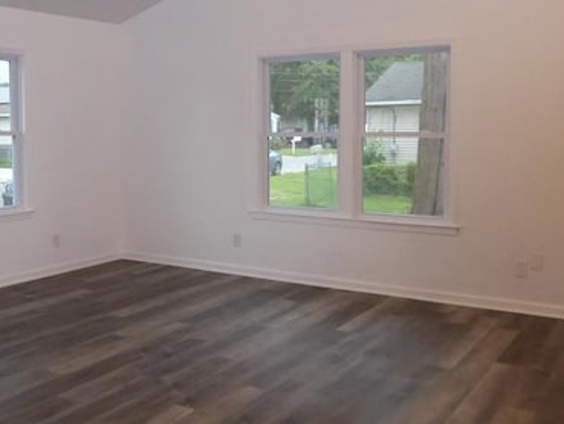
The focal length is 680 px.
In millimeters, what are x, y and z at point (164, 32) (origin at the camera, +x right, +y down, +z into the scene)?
(-1136, -1729, 6428)

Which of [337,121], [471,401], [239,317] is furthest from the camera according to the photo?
[337,121]

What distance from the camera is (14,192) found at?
588 cm

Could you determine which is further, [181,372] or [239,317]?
[239,317]

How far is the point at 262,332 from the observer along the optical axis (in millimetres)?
4543

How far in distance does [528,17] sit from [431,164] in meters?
1.27

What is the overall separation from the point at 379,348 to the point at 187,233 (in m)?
2.79

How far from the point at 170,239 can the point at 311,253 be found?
1.52 m

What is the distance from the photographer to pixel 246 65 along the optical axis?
19.8ft

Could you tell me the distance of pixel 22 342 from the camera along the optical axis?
13.9ft

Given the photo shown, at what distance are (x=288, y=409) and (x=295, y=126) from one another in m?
3.15

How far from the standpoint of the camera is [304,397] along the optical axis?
138 inches

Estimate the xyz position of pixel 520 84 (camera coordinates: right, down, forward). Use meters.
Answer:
(1.68, -0.90, 4.95)

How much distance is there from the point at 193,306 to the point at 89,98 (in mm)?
2491

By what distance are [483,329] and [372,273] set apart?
1.18 meters

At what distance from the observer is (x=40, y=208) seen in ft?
19.7

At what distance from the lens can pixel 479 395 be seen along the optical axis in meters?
3.57

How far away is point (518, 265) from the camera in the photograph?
5.10 metres

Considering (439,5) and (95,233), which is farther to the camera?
(95,233)

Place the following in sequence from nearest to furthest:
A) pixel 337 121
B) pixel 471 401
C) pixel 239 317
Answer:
pixel 471 401
pixel 239 317
pixel 337 121

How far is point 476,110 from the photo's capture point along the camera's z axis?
5.12m

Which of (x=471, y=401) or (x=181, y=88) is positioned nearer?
(x=471, y=401)

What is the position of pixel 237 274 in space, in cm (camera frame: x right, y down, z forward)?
(-41, 57, 624)
